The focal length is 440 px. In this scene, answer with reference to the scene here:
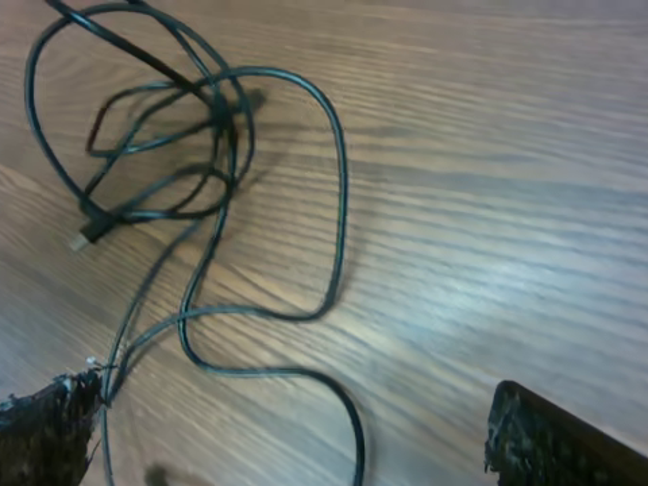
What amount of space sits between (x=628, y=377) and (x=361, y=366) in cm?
13.0

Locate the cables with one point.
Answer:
(186, 135)

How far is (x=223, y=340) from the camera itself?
0.944ft

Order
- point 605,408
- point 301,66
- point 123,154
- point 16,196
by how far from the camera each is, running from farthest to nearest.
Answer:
1. point 16,196
2. point 123,154
3. point 301,66
4. point 605,408

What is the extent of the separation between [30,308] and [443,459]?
337 millimetres

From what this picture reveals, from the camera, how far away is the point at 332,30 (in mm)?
309

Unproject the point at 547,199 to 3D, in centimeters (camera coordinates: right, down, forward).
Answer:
(12.0, -2.4, 24.2)

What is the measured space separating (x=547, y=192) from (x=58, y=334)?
36.0 cm

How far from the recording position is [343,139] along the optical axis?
288 mm

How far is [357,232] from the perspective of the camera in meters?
0.27

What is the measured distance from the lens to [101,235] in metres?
0.34

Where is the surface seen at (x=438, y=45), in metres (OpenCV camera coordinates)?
(0.072, -0.126, 0.281)

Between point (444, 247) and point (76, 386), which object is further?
point (444, 247)

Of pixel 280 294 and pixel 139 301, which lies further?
pixel 139 301

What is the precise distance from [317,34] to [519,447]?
0.976 feet

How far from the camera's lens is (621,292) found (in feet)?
0.73

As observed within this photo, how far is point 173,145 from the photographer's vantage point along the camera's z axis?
33.6 cm

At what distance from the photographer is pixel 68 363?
12.87 inches
